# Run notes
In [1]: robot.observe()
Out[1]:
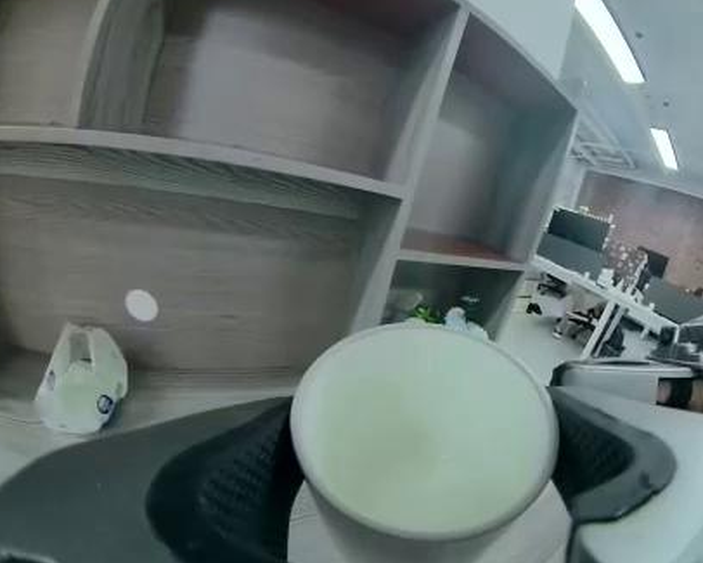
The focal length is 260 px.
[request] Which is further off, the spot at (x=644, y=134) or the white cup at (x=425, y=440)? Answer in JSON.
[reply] {"answer": "spot at (x=644, y=134)"}
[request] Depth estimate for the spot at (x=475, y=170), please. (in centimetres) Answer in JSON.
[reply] {"answer_cm": 40.5}
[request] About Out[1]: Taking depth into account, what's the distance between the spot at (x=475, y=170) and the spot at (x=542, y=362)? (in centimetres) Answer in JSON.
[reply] {"answer_cm": 219.8}
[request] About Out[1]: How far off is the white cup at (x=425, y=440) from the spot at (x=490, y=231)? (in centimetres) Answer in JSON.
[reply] {"answer_cm": 45.0}
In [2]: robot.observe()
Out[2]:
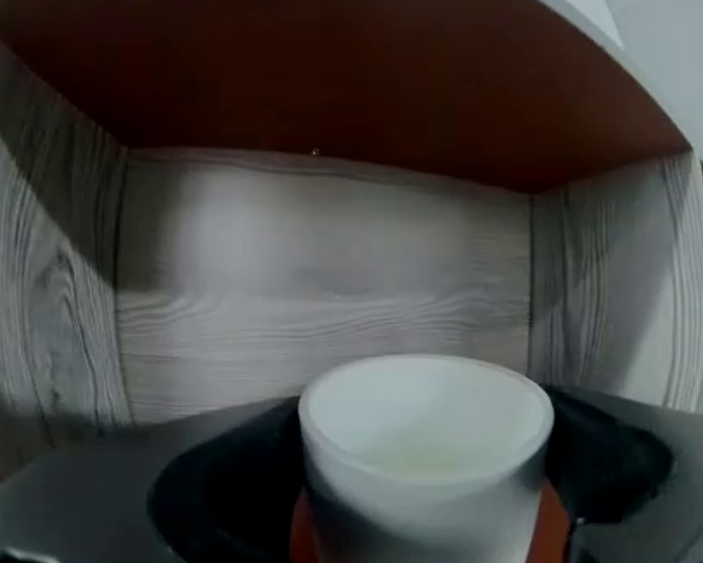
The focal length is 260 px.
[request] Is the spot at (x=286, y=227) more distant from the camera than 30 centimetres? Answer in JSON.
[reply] {"answer": false}
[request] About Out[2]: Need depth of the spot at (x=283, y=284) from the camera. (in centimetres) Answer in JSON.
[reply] {"answer_cm": 17.6}
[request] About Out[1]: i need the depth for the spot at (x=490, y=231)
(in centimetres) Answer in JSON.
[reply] {"answer_cm": 43.9}
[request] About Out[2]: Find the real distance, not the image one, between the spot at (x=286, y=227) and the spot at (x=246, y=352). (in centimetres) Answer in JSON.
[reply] {"answer_cm": 8.5}
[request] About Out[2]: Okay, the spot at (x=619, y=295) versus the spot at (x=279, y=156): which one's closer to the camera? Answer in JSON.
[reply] {"answer": "spot at (x=619, y=295)"}
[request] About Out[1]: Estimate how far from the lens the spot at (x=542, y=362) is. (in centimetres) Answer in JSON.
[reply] {"answer_cm": 181.5}
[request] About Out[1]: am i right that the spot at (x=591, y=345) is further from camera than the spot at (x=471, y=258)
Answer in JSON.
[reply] {"answer": true}
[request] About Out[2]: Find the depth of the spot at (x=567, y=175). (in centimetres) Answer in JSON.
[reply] {"answer_cm": 13.2}
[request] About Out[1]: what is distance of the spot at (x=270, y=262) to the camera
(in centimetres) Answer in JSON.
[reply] {"answer_cm": 39.0}
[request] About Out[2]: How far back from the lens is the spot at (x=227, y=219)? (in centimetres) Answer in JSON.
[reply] {"answer_cm": 16.7}
